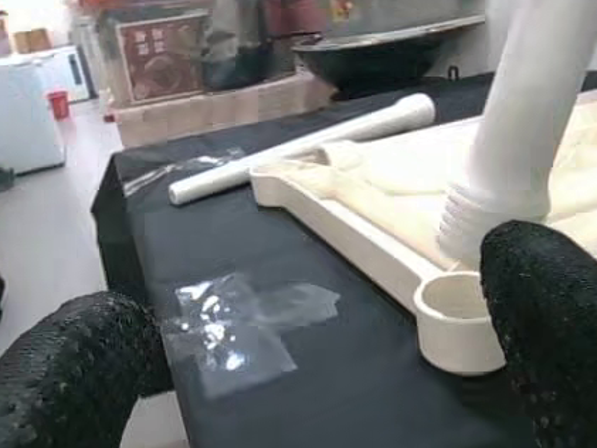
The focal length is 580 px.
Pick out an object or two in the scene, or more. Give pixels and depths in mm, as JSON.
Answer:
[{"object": "open socket", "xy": [457, 321], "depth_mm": 298}]

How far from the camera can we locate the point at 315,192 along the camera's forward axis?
1.792 ft

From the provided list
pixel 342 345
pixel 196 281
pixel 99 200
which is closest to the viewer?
pixel 342 345

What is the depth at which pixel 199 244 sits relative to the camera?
53.4 cm

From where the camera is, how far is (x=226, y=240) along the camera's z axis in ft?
1.748

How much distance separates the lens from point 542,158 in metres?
0.277

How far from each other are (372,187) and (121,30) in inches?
43.80

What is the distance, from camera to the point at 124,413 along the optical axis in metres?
0.088

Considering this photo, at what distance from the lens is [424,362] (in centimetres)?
32.1

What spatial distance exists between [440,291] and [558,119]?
0.112 metres

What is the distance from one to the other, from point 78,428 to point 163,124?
4.799 ft

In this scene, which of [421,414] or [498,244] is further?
[421,414]

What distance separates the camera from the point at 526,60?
26.0 centimetres

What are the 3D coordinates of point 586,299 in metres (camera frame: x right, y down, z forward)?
(0.038, 0.010, 0.076)

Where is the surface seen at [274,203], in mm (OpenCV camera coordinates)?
(-25, -21, 591)

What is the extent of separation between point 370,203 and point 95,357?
444 millimetres

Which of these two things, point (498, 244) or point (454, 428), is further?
point (454, 428)

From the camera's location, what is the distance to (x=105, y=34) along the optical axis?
4.723 feet
